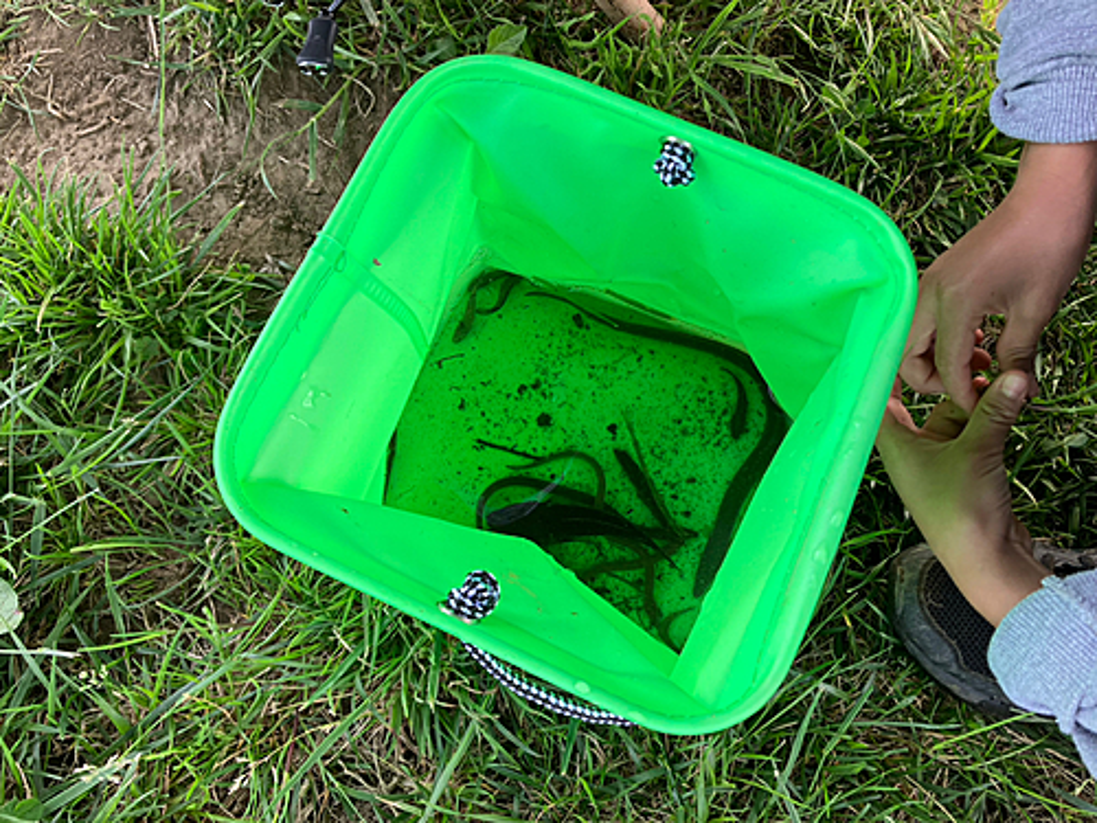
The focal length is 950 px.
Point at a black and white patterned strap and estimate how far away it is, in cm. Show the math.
Pixel: (479, 609)
Opposite edges: (453, 589), (604, 725)
Size in pixels = √((604 - 453)² + (725 - 589)²) = 203 px
Actual size ≈ 8.1 cm
Depth = focal length × actual size / size in pixels = 950 × 8.1 / 203 = 37.9 cm
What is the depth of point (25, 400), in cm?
53.9
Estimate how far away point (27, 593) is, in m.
0.540
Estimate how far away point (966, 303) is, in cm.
43.5
